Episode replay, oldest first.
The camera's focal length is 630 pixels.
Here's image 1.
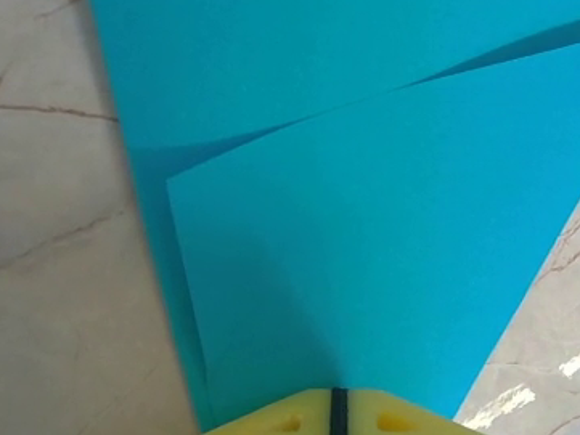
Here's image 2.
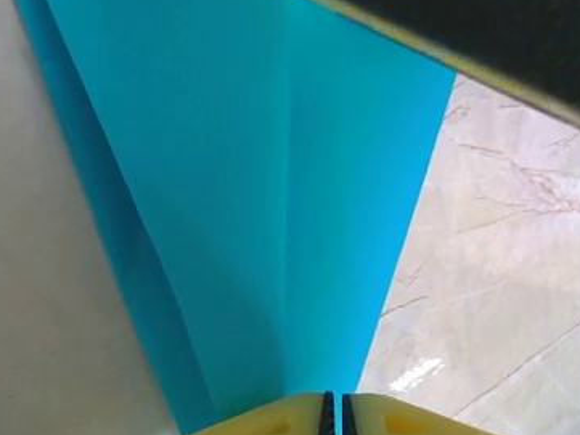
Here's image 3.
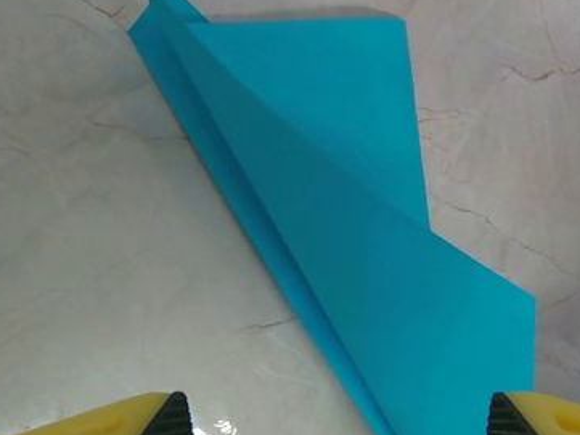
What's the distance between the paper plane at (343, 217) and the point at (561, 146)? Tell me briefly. My estimate is 110 millimetres.
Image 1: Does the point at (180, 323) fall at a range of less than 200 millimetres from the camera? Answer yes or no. yes
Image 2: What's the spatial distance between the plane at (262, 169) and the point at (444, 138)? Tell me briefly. approx 47 millimetres
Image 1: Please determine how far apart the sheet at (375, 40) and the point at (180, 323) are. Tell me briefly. About 45 millimetres apart.
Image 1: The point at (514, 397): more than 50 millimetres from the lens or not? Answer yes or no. yes
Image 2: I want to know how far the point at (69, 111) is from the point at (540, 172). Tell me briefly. 121 millimetres or so.
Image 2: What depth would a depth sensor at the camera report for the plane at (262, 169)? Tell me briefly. About 100 millimetres.
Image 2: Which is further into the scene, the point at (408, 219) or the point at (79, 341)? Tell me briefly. The farther one is the point at (408, 219).
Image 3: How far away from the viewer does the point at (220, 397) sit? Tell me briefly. The depth is 152 millimetres.
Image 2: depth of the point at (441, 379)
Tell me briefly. The depth is 150 millimetres.
